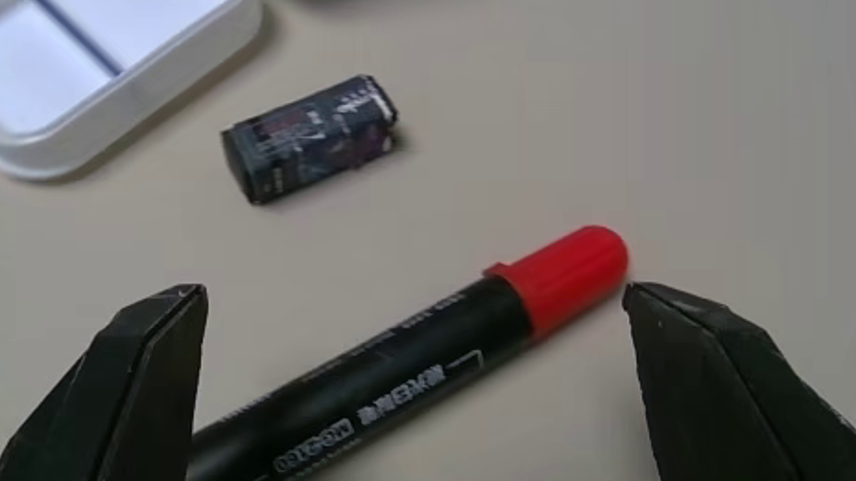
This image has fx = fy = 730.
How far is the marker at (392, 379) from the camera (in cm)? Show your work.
Actual span ≈ 1.8 cm
Endpoints: (369, 339), (412, 413)
Span in pixels = √((412 − 369)² + (413 − 339)²) = 86 px
Distance = focal length × actual span ÷ span in pixels = 730 × 1.8 ÷ 86 = 15.3 cm
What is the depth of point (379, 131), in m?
0.19
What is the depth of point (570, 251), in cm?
17.3
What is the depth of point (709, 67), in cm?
20.7
